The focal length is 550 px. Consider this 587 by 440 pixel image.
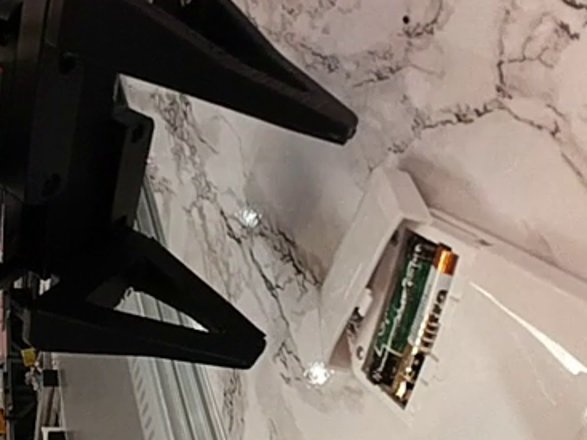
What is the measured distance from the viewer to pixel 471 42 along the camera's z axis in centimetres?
14.5

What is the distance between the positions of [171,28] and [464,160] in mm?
85

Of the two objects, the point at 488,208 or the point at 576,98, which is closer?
the point at 576,98

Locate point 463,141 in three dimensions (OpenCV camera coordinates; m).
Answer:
(0.048, -0.021, 0.148)

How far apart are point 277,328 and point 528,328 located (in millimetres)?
134

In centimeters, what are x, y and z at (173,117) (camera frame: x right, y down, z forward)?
(-8.0, -6.9, 36.1)

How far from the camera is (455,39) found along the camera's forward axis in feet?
0.49

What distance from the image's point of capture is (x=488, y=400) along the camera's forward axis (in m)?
0.12

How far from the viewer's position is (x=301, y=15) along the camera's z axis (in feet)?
0.73

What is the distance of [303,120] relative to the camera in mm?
133

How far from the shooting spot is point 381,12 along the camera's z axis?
0.18m

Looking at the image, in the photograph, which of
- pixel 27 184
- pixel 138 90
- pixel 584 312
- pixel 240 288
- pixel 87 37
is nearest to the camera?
pixel 584 312

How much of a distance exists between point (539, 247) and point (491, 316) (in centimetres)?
2.2

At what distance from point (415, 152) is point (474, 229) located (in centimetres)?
3.3

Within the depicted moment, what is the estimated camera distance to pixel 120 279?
0.19 metres

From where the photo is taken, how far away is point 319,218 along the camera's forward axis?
20.8 cm

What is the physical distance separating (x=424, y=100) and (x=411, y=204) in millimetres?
34

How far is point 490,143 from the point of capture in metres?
0.14

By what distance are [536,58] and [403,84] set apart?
0.05m

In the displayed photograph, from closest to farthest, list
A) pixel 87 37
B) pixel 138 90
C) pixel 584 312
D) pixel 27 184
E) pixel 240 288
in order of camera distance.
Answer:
pixel 584 312
pixel 87 37
pixel 27 184
pixel 240 288
pixel 138 90

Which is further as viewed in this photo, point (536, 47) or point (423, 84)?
point (423, 84)

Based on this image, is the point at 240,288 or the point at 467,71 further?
the point at 240,288

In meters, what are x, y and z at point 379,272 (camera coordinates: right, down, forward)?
(0.025, 0.015, 0.155)
